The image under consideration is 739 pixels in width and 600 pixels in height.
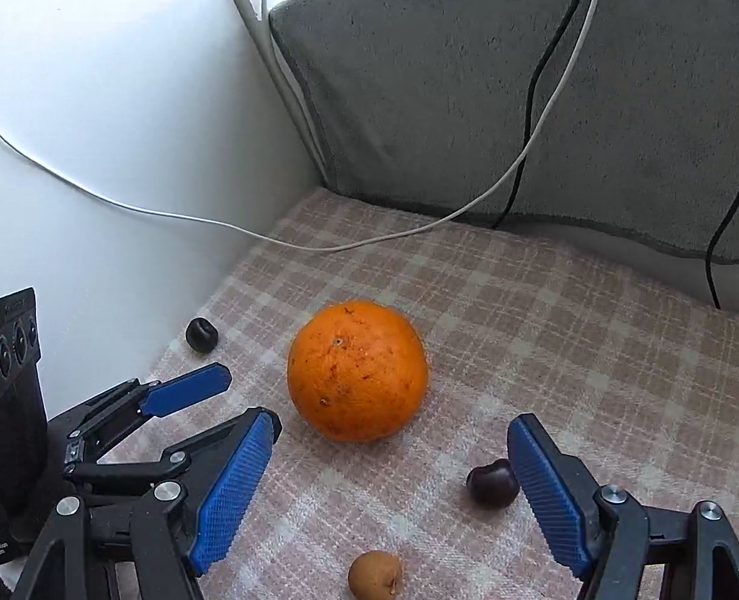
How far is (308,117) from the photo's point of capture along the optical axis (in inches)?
12.74

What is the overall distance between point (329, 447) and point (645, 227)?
0.778 feet

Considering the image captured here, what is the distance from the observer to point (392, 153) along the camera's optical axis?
11.67 inches

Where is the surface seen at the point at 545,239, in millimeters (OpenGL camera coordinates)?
(124, 44, -243)

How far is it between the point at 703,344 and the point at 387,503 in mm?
202

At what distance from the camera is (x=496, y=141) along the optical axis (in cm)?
22.2

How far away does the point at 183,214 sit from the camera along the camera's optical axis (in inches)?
11.49

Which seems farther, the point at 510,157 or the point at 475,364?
the point at 510,157

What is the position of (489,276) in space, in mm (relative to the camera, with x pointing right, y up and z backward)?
(78, 16, -236)

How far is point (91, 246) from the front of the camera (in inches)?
9.21

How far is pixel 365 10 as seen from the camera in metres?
0.195

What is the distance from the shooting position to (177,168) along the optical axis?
0.897 feet

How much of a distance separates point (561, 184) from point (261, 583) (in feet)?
0.975

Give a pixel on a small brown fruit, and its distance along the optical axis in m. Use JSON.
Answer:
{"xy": [375, 577], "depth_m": 0.129}

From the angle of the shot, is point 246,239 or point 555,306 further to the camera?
point 246,239

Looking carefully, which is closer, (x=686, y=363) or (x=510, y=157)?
(x=686, y=363)

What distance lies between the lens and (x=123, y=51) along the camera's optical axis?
195mm

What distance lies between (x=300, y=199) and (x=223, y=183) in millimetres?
87
